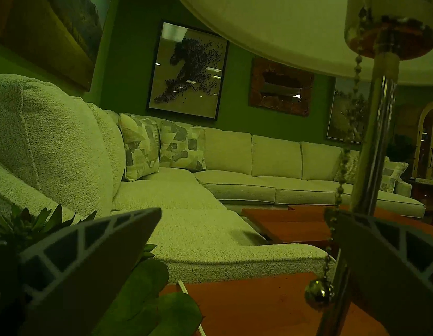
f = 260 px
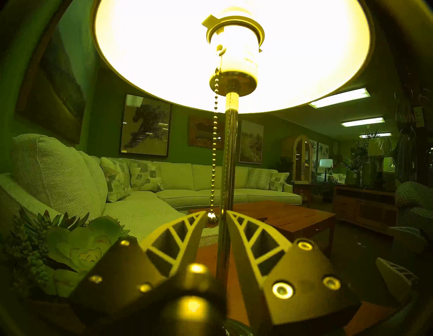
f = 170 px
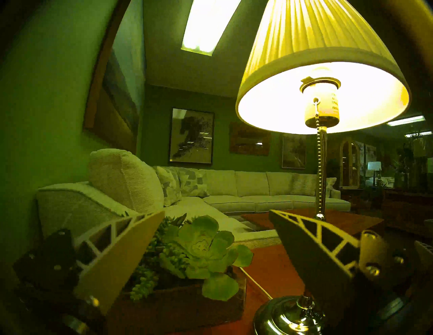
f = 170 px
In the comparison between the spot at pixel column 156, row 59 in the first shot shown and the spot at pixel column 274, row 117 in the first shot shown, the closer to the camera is the spot at pixel column 156, row 59 in the first shot shown.
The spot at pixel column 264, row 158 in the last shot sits 3.16 m from the camera.
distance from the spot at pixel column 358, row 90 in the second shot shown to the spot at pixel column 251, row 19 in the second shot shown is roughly 3.96 m
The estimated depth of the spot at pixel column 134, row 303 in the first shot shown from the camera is 0.22 m.
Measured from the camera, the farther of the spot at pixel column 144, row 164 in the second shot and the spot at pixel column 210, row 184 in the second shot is the spot at pixel column 210, row 184 in the second shot.
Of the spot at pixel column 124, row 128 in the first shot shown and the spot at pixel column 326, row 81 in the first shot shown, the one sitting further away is the spot at pixel column 326, row 81 in the first shot shown.
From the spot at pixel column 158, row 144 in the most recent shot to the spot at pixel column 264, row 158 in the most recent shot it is 1.96 m.
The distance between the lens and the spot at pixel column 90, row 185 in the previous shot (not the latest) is 0.69 m.
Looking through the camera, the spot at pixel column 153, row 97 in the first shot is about 2.48 m away.
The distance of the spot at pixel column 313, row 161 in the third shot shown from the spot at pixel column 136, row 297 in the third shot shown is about 4.09 m.
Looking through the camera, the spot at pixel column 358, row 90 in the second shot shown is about 2.67 m away.
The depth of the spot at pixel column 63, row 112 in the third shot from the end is 0.55 m.
